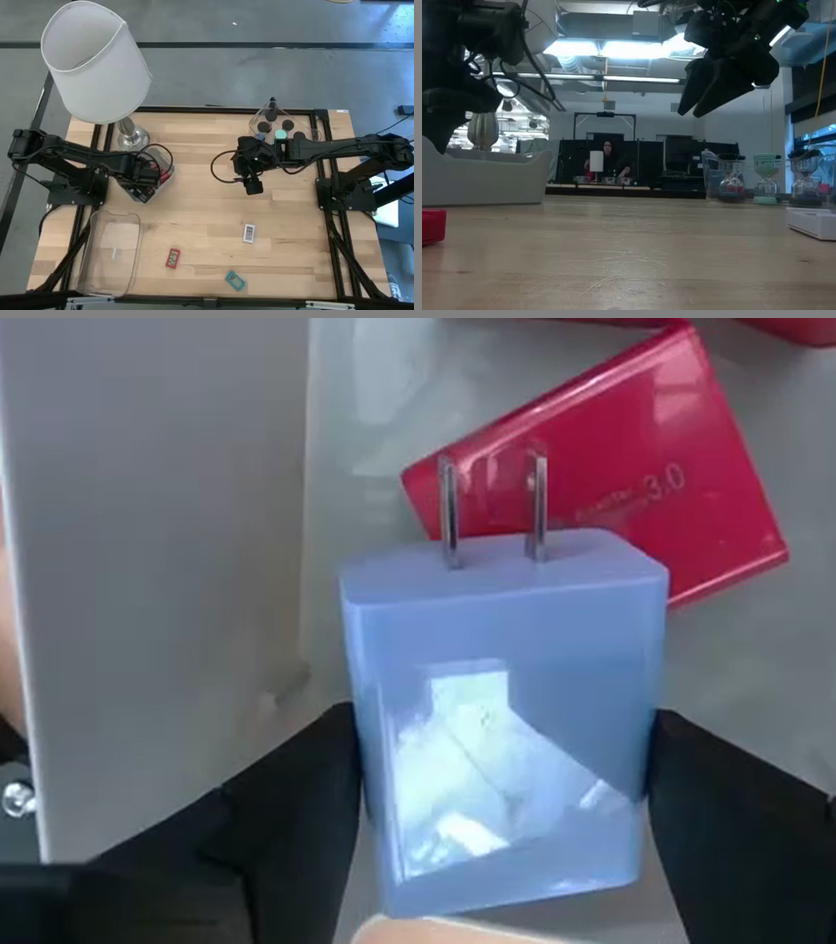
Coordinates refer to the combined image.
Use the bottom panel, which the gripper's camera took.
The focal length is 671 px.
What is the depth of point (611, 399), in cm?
10.7
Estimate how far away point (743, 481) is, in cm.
10.7
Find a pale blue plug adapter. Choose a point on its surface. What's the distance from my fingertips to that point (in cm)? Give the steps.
Where the fingertips would meet: at (500, 737), depth ≈ 11.0 cm
Pale blue plug adapter: at (507, 728), depth ≈ 9.5 cm
Forward = object depth − fingertip depth = 9.5 − 11.0 = -1.5 cm
Right of the fingertips ≈ 0.0 cm
Down from the fingertips ≈ -0.4 cm
Distance = √(forward² + right² + down²) = √((-1.5)² + 0.0² + (-0.4)²) = 1.6 cm
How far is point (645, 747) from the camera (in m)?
0.099
